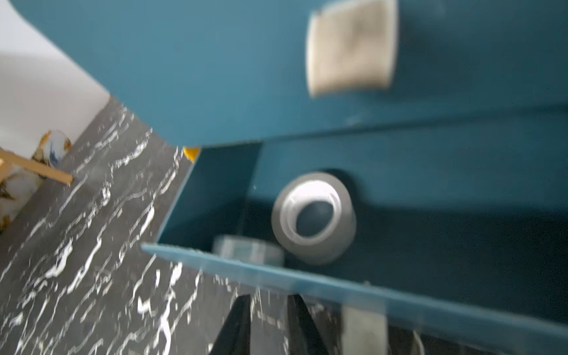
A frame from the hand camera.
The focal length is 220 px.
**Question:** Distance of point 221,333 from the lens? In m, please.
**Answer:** 0.070 meters

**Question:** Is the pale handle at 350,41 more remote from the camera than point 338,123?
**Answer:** no

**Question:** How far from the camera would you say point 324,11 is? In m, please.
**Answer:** 0.045 meters

